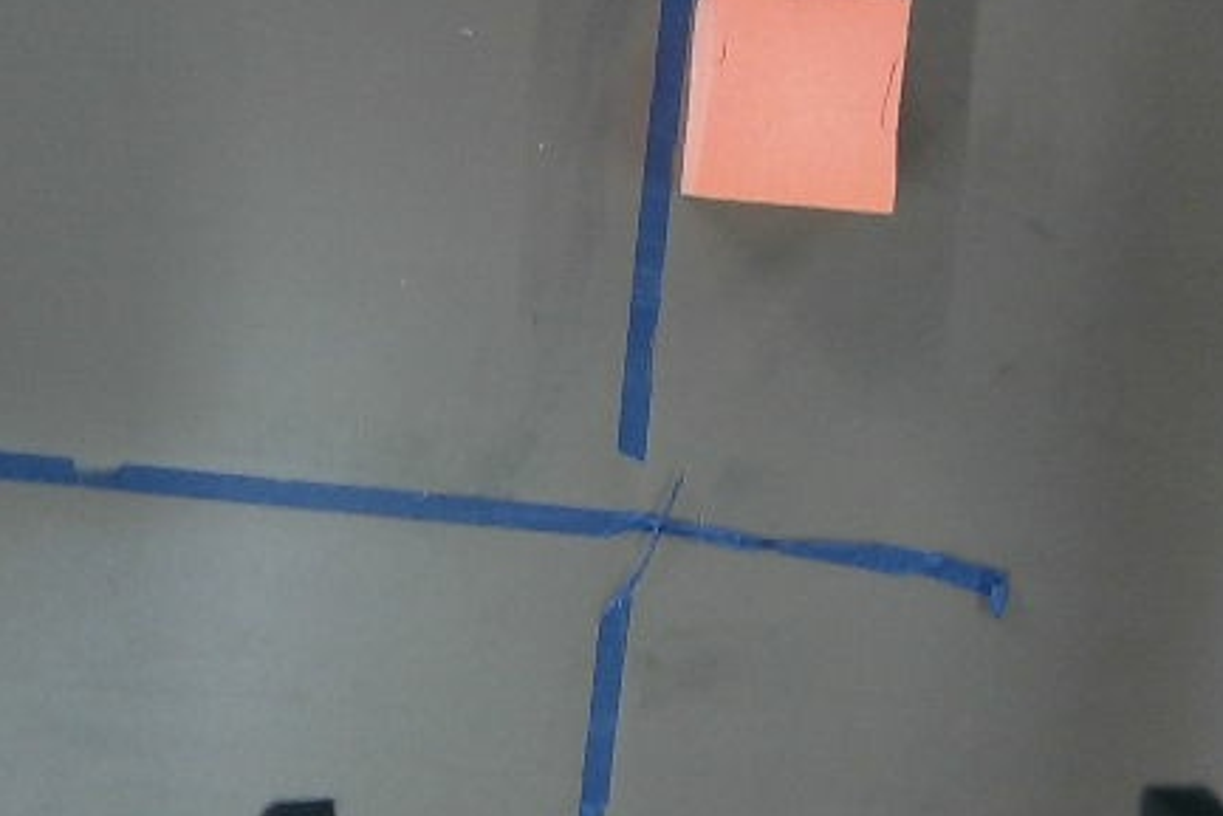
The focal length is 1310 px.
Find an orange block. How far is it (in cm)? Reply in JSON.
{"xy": [792, 63], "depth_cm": 37.9}
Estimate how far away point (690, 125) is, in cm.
43.9
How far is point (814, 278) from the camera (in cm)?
44.6
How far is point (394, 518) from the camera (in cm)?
45.6
